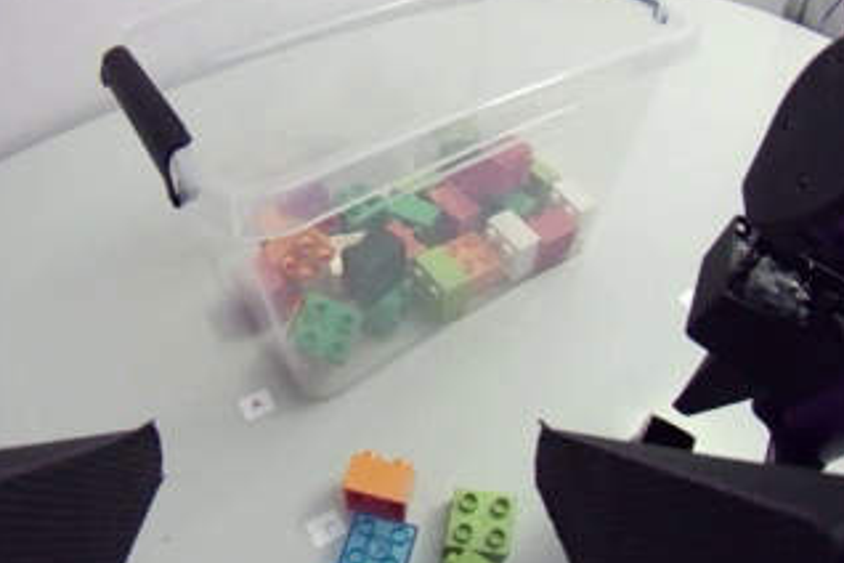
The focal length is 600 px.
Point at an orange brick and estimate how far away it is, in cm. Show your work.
Location: (380, 476)
Edges: (347, 478), (409, 493)
Size in the image = √((409 - 347)² + (493 - 478)²) = 64 px
Real size ≈ 3.0 cm
Depth = focal length × real size / size in the image = 600 × 3.0 / 64 = 28.1 cm
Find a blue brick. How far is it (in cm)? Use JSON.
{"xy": [380, 540], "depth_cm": 26.6}
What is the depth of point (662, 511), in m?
0.064
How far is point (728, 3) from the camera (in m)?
0.709
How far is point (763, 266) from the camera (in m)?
0.163
